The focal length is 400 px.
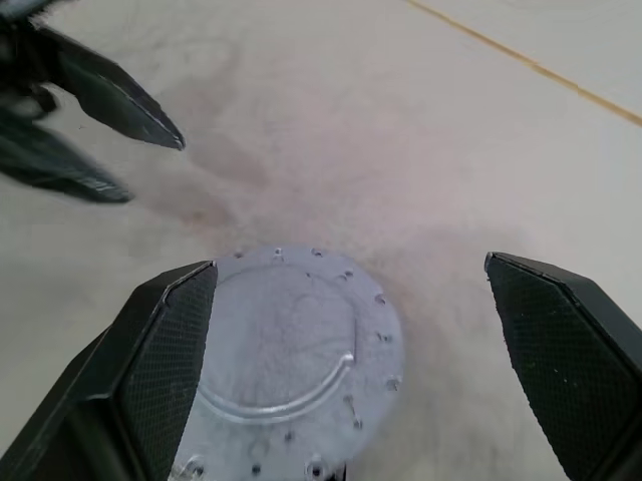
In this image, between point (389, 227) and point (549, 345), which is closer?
point (549, 345)

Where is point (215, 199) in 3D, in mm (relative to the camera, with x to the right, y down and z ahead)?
(-56, -24, 223)

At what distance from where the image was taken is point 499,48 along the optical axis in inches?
10.79

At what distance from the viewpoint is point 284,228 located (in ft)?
0.682

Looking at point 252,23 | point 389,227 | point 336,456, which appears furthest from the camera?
point 252,23

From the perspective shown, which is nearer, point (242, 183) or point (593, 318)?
point (593, 318)

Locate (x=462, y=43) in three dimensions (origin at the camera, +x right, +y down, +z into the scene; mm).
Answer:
(107, -144, 283)

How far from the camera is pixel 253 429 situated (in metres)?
0.128

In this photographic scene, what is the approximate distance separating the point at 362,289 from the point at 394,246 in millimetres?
45

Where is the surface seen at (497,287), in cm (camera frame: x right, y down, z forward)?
(4.5, 1.1, 9.7)

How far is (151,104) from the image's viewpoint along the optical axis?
16.6 centimetres

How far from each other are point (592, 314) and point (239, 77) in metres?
0.280

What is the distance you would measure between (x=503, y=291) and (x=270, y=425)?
0.083m

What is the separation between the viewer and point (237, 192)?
0.737 feet

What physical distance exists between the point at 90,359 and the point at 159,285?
2.0 cm

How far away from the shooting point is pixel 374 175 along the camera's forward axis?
0.727ft

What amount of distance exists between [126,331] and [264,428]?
3.10 inches

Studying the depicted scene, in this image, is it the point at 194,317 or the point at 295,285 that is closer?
the point at 194,317

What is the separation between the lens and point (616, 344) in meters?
0.062

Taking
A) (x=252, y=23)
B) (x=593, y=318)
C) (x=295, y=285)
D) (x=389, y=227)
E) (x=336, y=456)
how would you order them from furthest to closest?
(x=252, y=23)
(x=389, y=227)
(x=295, y=285)
(x=336, y=456)
(x=593, y=318)

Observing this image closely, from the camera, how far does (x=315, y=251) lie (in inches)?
6.69

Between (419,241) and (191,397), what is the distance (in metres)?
0.140

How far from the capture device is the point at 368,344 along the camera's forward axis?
0.145 meters
